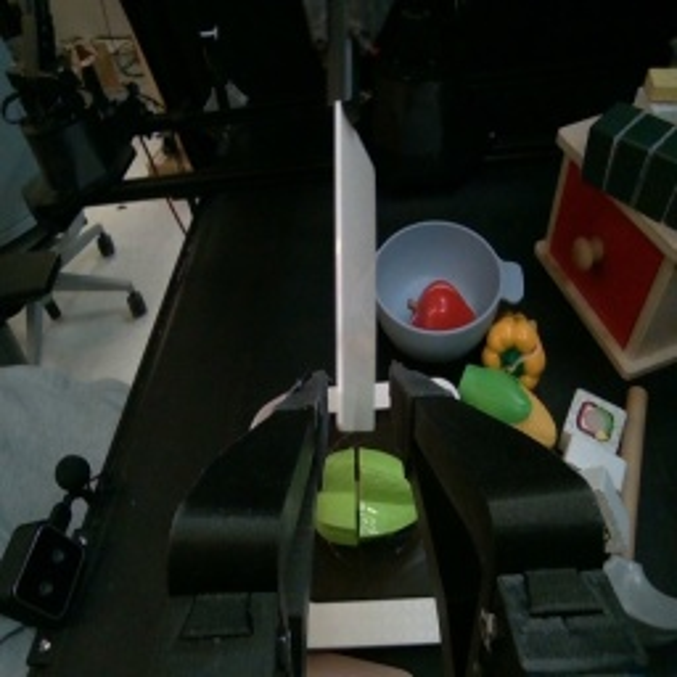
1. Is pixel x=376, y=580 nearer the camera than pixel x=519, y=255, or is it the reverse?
Pixel x=376, y=580.
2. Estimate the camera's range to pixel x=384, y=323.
Approximately 16.0 in.
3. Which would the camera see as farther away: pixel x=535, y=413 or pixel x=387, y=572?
Pixel x=535, y=413.
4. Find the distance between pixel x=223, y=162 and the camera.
Approximately 29.6 in.
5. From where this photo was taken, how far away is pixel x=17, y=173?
Approximately 37.2 in.
